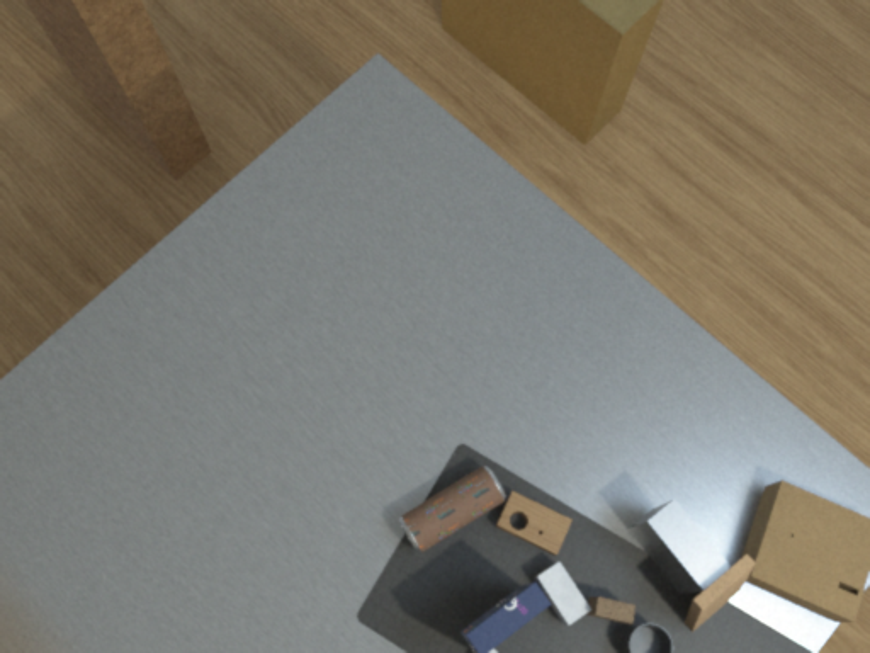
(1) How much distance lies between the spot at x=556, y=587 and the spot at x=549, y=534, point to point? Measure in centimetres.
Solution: 7 cm.
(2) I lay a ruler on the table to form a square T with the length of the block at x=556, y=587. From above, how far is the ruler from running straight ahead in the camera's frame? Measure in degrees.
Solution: 57°.
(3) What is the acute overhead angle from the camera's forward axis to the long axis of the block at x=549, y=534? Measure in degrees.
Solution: 66°.
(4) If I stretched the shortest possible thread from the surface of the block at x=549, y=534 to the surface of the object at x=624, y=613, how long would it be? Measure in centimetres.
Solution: 7 cm.
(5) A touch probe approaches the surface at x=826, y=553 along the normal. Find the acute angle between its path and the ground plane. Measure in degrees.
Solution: 90°.
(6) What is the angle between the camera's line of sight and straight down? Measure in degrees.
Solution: 18°.
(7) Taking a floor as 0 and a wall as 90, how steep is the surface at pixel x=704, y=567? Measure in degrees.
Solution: 0°.
